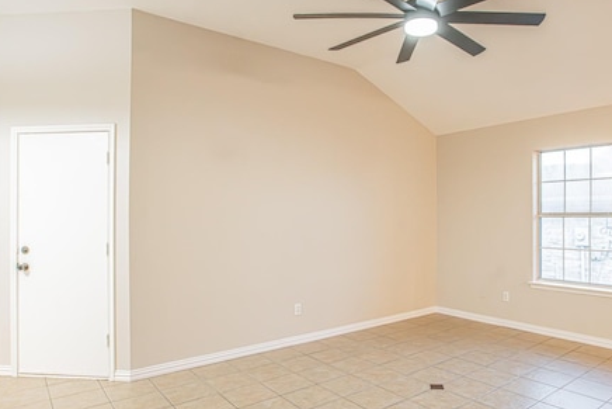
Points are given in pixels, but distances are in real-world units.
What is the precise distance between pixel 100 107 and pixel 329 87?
7.49 feet

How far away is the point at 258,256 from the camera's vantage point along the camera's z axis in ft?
14.7

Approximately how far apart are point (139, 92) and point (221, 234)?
1397 mm

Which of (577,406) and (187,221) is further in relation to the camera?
(187,221)

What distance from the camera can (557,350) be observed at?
410 centimetres

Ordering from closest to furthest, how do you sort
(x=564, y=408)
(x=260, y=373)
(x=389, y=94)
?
(x=564, y=408)
(x=260, y=373)
(x=389, y=94)

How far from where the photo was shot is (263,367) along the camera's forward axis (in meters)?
4.01

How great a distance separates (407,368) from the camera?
12.5 feet

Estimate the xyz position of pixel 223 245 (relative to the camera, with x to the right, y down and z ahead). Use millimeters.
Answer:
(-754, 388, 4264)

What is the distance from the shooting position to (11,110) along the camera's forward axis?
13.1 feet

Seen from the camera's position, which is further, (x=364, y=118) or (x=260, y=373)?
(x=364, y=118)

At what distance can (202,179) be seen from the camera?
13.7ft

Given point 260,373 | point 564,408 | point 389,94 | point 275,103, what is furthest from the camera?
point 389,94

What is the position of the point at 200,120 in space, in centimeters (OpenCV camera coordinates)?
(-94, -76, 416)

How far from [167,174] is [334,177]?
5.98ft

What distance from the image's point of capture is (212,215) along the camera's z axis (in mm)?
4212

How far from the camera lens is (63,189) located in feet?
13.0

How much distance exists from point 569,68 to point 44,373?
5384 mm

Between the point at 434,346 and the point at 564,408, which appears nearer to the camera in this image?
the point at 564,408

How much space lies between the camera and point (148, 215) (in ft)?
12.9

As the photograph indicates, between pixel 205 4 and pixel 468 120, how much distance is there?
3304mm

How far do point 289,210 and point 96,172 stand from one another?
1773 mm

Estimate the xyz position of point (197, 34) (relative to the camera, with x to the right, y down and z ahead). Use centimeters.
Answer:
(-96, -153, 416)
